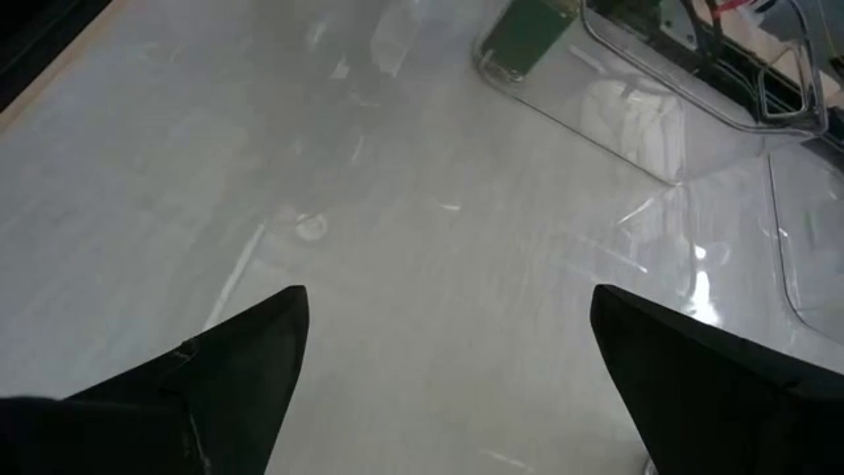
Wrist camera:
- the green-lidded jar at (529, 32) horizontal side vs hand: right
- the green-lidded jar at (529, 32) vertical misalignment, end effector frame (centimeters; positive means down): -8.5
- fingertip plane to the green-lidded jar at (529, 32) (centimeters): 23.9
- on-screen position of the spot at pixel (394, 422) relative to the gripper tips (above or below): below
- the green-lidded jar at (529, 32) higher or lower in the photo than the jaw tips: higher
